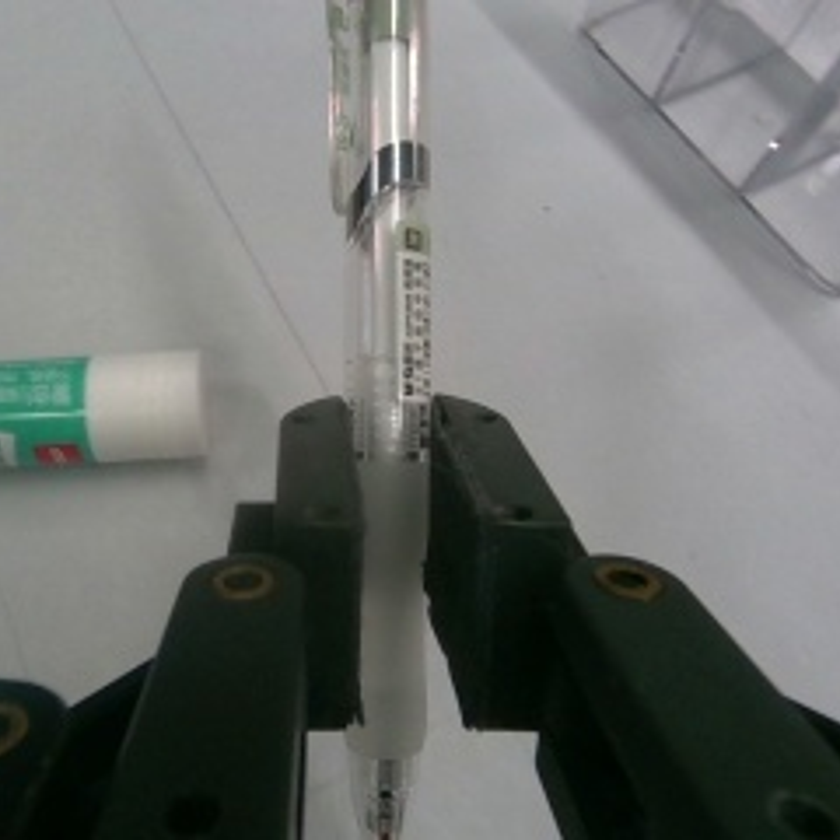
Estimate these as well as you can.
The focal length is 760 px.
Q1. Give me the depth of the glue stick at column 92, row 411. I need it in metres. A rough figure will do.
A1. 0.17

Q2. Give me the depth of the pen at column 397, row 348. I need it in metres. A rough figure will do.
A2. 0.09

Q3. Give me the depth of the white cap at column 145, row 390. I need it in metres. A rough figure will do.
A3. 0.17

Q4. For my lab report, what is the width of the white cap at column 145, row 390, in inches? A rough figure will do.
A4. 1

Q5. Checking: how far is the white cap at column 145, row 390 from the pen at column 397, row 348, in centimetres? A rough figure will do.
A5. 10

